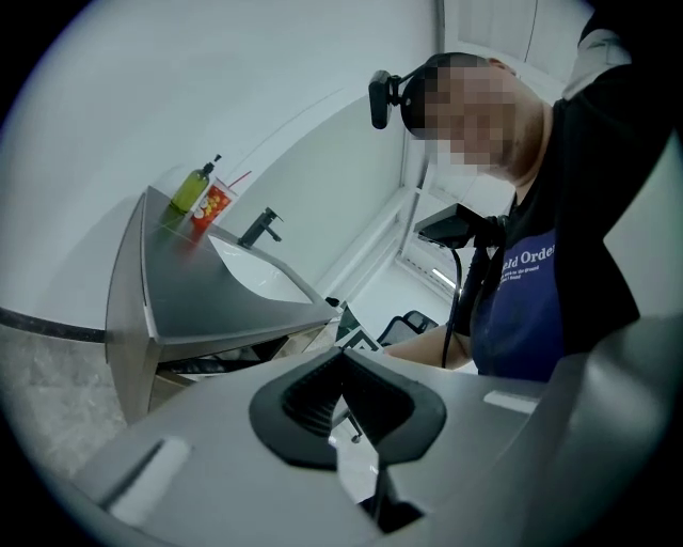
Along the camera's viewing axis, the spot at x=351, y=244 is 204 cm out.
The distance from the camera to the spot at x=270, y=205 comes out to 80 cm.
The real-world distance between the spot at x=226, y=279 and the spot at x=270, y=205 is approximately 66 cm.
The spot at x=207, y=192 and the spot at x=396, y=302 sit about 461 cm from each other.
Taking depth into account, the spot at x=349, y=279 and the spot at x=285, y=313 are 262 cm apart.
From the lens, the spot at x=207, y=192 is about 35 cm away.
Looking through the camera, the spot at x=349, y=279 is about 295 cm away.
The spot at x=285, y=313 sits 35 cm from the camera.
